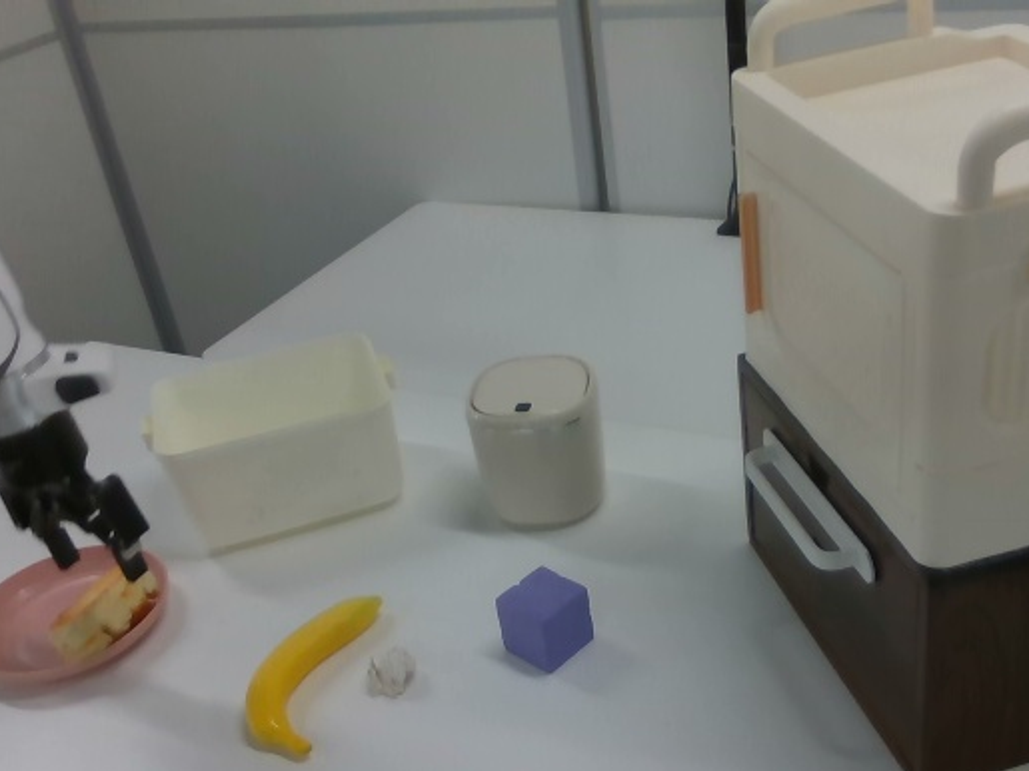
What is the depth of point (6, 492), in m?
1.087
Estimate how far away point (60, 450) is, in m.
1.020
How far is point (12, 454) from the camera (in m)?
1.002
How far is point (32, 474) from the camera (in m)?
1.013
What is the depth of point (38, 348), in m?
0.999
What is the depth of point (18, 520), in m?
1.107
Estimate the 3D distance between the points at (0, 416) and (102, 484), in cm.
9.7
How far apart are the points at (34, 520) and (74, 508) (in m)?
0.062
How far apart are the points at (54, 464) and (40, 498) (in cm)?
5.7
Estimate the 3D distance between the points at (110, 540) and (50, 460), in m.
0.086
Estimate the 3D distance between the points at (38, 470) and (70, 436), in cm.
3.8
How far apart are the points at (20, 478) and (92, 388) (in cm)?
10.0
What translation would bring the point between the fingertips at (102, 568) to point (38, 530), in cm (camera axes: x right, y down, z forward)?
-5.4, -3.5, -1.2
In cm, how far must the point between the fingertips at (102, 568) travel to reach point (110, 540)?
7.3
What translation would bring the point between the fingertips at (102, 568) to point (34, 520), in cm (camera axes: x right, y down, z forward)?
-5.0, -4.5, -2.9
